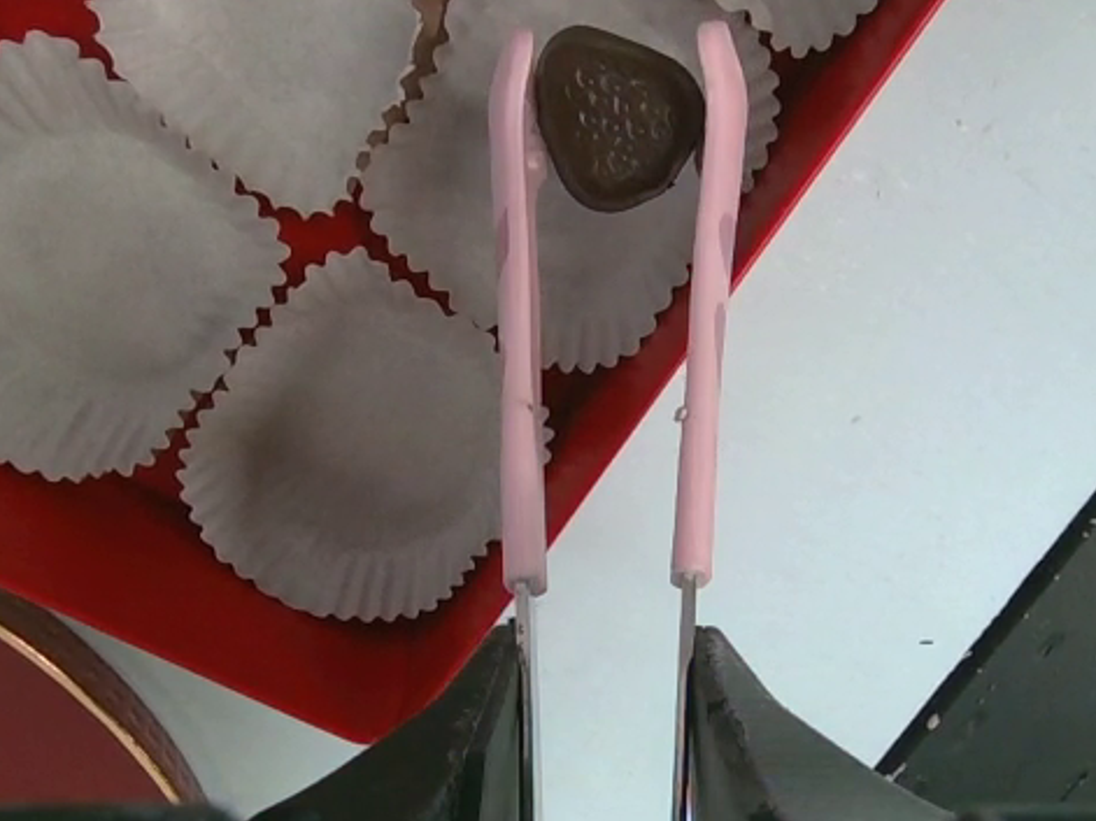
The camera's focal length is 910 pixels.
Hey, how wide's the dark chocolate at pixel [620, 108]? -> 0.029 m
Report the depth value at the dark chocolate at pixel [620, 108]. -> 0.159 m
